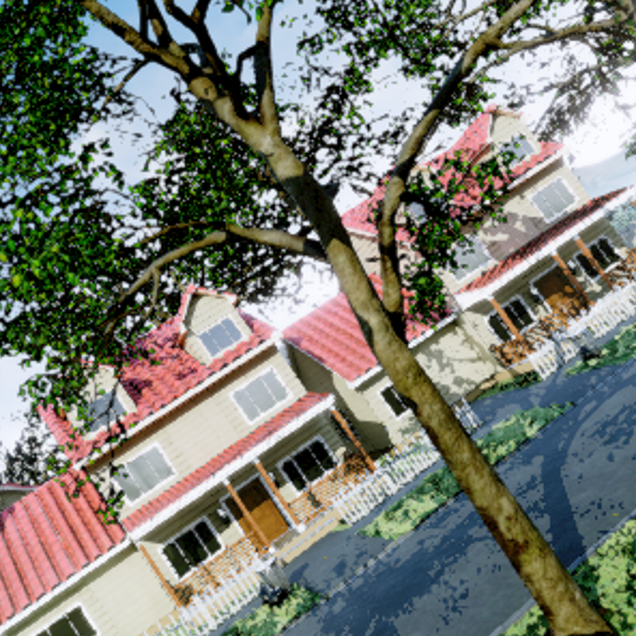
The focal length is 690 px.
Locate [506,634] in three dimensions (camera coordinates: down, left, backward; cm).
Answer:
(442, -255, -958)

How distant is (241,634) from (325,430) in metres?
9.24

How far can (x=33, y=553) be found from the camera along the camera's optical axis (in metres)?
22.4

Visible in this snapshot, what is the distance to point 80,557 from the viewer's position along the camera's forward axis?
21.7m

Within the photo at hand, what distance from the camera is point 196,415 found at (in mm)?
23581

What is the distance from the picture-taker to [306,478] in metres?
24.1

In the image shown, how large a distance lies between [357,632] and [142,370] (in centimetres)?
1503

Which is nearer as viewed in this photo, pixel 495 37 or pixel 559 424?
pixel 495 37

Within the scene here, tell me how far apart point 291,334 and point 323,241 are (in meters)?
20.8

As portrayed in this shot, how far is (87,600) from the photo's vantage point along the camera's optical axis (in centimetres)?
2164

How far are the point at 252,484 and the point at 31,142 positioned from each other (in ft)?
51.0

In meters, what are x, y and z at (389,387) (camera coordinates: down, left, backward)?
(2.81, -2.63, -27.01)

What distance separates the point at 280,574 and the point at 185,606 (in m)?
4.39

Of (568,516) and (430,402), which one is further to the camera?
(568,516)

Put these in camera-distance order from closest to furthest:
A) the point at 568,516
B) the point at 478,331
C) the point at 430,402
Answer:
1. the point at 430,402
2. the point at 568,516
3. the point at 478,331

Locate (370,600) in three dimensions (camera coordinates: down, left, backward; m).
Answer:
(5.83, -1.03, -13.91)

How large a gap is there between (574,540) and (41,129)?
10667 mm

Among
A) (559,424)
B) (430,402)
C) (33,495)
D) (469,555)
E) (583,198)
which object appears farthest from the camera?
(583,198)

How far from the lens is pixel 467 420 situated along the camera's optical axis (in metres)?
24.8

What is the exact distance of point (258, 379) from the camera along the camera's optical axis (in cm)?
2466

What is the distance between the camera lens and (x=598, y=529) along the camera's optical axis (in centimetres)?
1109

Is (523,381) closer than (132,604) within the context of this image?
No

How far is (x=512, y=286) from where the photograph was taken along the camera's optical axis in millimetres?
28681
